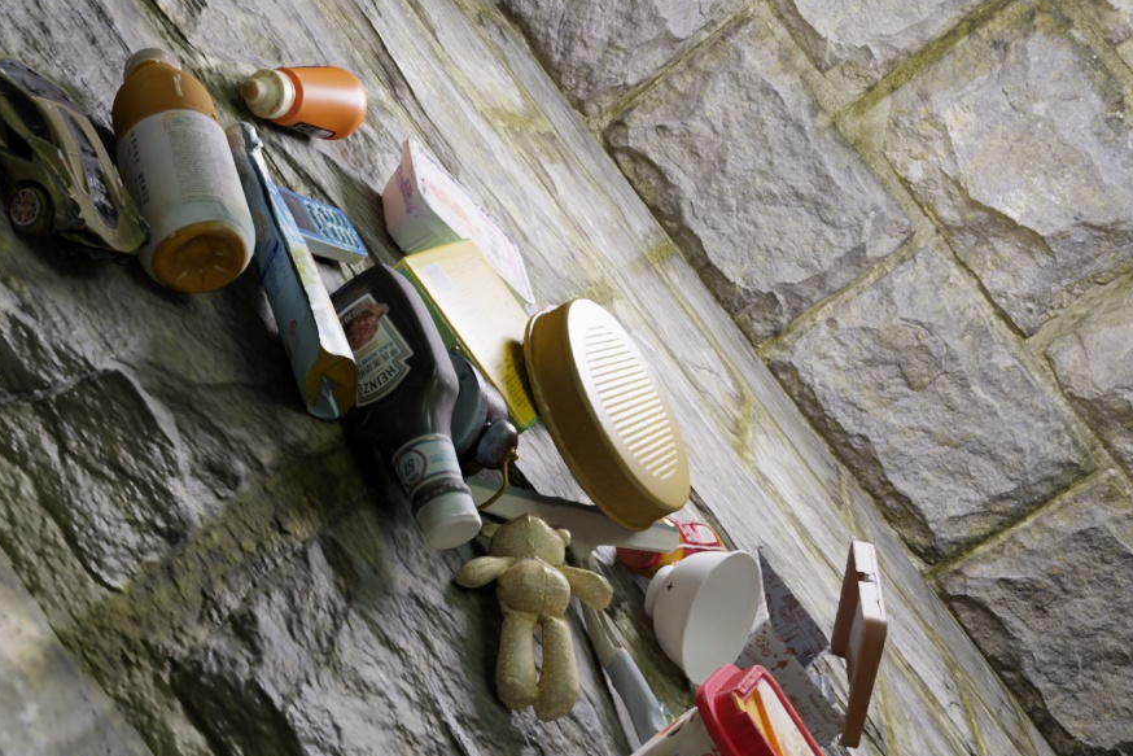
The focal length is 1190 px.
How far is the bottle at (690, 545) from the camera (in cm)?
110.4
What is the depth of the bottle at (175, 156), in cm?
72.8
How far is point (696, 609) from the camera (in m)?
0.984
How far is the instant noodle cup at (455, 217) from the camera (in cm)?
114.9
